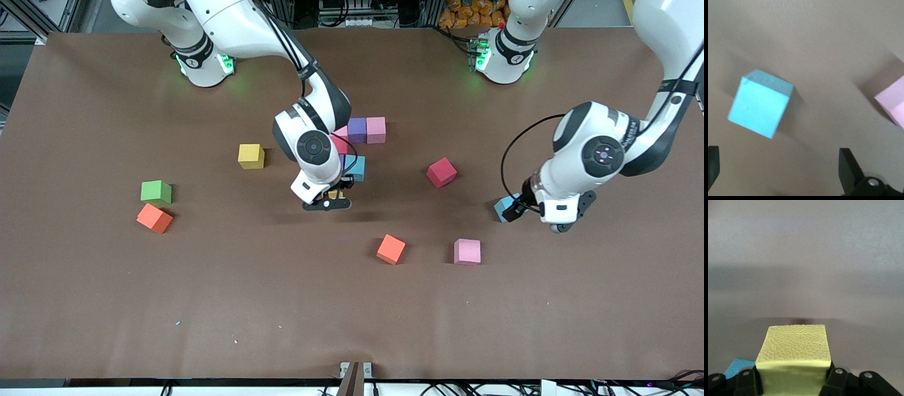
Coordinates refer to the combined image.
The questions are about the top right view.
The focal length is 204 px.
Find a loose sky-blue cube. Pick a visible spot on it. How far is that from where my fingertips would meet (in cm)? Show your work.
Where the fingertips would meet: at (779, 158), depth: about 16.4 cm
Loose sky-blue cube: at (760, 102), depth: about 24.1 cm
Ahead = object depth - fingertip depth = 24.1 - 16.4 = 7.7 cm
Right of the fingertips: about -2.7 cm
Down from the fingertips: about -3.7 cm
Distance = sqrt(ahead^2 + right^2 + down^2) = sqrt(7.7^2 + (-2.7)^2 + (-3.7)^2) = 9.0 cm
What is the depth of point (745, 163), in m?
0.332
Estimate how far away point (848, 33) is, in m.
0.274
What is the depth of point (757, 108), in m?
0.243
